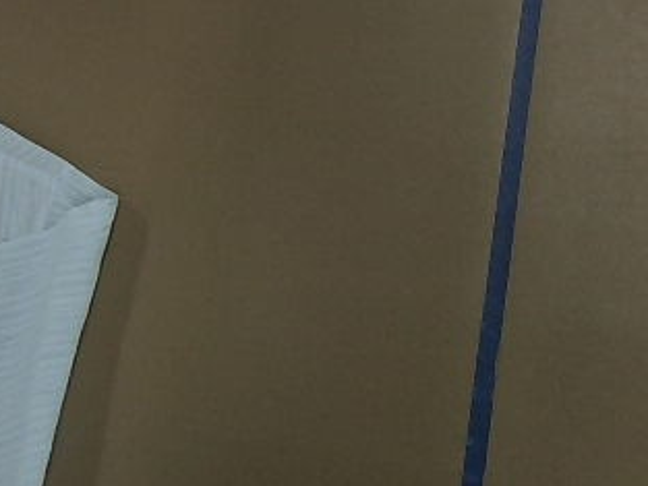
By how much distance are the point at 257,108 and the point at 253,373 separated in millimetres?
141

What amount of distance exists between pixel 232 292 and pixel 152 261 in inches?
1.82

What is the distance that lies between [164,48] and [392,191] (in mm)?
152

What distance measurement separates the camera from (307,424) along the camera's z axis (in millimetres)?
456

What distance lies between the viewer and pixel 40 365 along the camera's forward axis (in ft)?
1.549

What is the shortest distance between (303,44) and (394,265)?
0.437 feet

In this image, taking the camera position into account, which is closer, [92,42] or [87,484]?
[87,484]

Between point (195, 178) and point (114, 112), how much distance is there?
61 mm

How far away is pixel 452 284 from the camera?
0.466 metres

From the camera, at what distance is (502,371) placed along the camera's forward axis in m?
0.451

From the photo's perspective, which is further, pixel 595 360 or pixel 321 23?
pixel 321 23

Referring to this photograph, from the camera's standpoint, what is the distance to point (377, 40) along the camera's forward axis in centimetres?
50.9

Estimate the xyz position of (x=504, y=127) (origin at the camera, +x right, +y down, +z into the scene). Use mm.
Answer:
(91, -59, 486)

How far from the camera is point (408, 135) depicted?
1.613 feet

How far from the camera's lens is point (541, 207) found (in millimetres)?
472

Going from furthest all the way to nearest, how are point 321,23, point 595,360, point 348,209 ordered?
point 321,23 > point 348,209 > point 595,360

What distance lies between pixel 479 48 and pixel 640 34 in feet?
0.269

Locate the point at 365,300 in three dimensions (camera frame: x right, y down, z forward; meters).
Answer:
(0.020, 0.028, 0.469)

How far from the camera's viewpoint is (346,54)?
50.9 centimetres

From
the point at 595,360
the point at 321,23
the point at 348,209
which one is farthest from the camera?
the point at 321,23

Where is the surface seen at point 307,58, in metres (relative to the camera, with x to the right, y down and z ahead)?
(-0.009, -0.099, 0.512)

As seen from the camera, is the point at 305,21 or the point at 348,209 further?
the point at 305,21

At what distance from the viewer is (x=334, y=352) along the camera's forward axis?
46.4cm
